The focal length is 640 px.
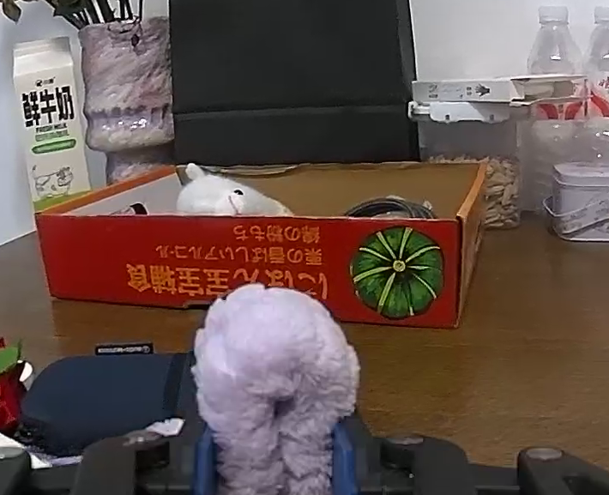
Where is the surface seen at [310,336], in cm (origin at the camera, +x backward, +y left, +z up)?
(-11.9, -0.1, -1.7)

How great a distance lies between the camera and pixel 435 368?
0.341 metres

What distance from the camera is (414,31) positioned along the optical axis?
2.245ft

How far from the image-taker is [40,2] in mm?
818

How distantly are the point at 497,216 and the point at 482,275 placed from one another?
0.148 m

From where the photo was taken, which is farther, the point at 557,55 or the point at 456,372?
the point at 557,55

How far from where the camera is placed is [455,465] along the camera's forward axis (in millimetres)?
90

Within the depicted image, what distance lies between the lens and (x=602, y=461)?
24.1 centimetres

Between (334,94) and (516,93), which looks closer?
(516,93)

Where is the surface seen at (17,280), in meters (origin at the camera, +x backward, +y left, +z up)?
(-0.558, 0.270, -0.030)

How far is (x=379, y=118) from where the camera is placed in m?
0.604

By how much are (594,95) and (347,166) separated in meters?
0.269

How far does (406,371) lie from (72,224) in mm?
273

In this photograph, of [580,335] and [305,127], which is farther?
[305,127]

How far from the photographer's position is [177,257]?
0.438 meters

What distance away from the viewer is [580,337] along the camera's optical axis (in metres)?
0.361

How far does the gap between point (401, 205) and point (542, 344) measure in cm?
15.9

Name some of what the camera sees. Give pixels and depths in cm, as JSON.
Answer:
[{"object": "purple fuzzy towel", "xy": [272, 413], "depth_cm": 11.8}]
